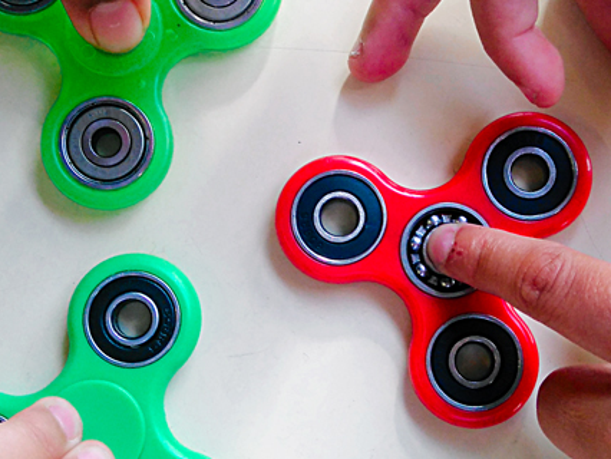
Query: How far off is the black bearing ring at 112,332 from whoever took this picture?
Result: Roughly 17.6cm.
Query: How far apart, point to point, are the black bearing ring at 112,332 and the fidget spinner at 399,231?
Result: That's roughly 6.6cm.
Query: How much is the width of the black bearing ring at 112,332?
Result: Around 2.1cm across.
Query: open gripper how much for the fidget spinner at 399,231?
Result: That'd be about 6.3cm.
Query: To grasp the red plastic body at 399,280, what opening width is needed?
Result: 6.4cm, roughly.
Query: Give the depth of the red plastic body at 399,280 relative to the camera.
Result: It's about 17.8cm away.
